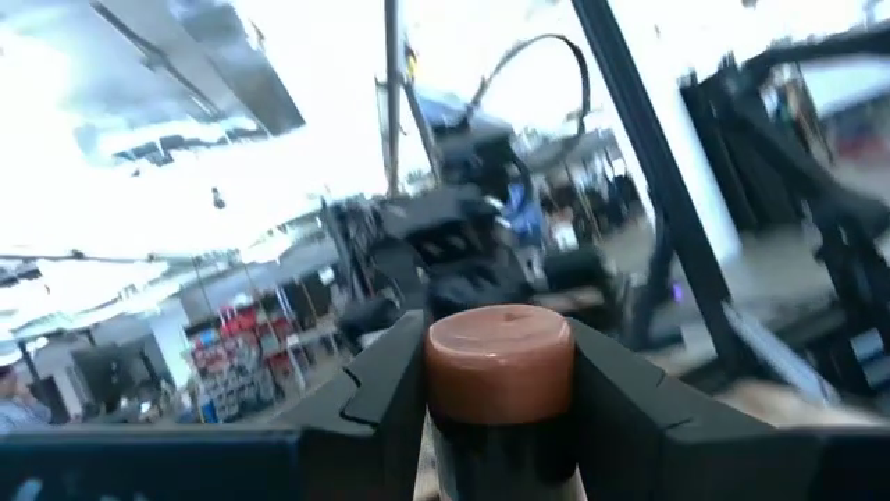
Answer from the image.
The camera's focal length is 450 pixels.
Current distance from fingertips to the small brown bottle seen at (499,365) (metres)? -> ~0.027 metres
